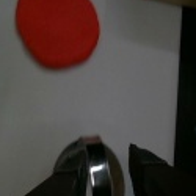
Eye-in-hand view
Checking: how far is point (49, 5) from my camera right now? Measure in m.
0.233

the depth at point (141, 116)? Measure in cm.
22.5

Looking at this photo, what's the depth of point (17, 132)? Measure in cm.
20.7

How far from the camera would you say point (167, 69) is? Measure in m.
0.242

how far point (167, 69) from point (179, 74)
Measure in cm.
1.3

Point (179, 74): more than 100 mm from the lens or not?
Yep

